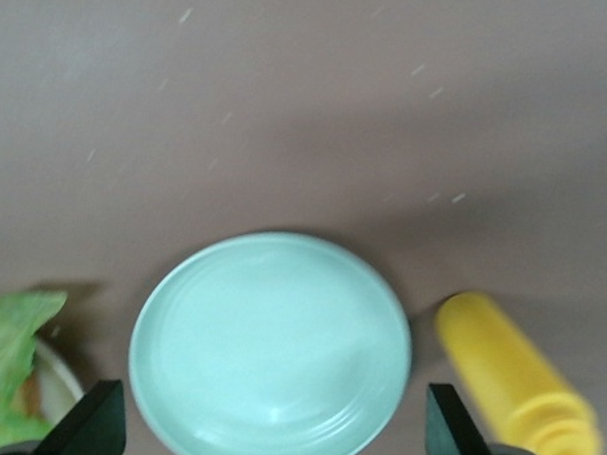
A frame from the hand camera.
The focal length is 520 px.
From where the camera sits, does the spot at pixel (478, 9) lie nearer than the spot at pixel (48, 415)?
Yes.

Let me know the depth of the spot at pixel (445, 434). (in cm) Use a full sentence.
The estimated depth of the spot at pixel (445, 434) from the camera is 12.7 centimeters.

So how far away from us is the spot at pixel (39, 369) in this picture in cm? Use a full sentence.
Relative to the camera, the spot at pixel (39, 369) sits at a depth of 37.8 centimeters.

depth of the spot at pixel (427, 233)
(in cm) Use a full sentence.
Looking through the camera, the spot at pixel (427, 233) is about 37.8 centimeters away.

